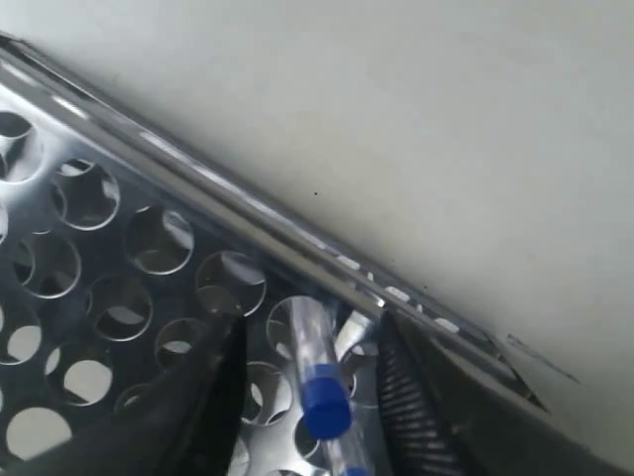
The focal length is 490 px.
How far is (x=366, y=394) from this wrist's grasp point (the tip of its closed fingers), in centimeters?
4.4

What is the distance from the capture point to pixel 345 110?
0.741 feet

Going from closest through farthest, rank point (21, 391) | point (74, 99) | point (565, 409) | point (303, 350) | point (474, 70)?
point (303, 350) → point (21, 391) → point (74, 99) → point (474, 70) → point (565, 409)

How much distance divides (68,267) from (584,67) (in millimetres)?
222

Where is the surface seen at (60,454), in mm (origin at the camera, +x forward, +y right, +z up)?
(62, -32, -30)

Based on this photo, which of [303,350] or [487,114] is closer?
[303,350]

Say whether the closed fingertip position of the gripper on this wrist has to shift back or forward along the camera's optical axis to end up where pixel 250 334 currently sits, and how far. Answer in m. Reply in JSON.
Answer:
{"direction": "forward", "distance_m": 0.033}

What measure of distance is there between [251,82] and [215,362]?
6.42 inches

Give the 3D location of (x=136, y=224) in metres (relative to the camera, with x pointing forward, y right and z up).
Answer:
(0.151, -0.055, -0.002)

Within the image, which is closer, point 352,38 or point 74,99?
point 74,99

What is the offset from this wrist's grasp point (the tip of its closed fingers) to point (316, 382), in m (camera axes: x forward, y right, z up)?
(0.001, 0.001, -0.009)

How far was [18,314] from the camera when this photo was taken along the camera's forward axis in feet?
0.517

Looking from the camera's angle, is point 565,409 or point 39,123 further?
point 565,409

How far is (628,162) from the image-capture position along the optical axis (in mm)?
223

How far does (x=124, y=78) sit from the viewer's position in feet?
0.753

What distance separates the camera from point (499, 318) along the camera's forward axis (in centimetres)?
23.6

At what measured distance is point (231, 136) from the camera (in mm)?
231

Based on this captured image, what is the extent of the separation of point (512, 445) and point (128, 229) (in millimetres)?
122

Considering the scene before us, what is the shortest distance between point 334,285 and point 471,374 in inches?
1.94

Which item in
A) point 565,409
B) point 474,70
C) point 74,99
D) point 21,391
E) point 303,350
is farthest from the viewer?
point 565,409

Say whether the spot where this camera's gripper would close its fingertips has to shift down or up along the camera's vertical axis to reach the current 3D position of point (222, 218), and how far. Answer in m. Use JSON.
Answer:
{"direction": "up", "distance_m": 0.032}

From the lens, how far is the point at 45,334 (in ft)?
0.514

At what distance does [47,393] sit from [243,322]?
0.296 feet

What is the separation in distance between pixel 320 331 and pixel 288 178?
0.332 feet

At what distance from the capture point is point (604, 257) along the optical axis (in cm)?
23.0

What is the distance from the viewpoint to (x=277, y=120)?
0.228m

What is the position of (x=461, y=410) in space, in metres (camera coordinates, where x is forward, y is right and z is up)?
(0.077, 0.023, -0.030)
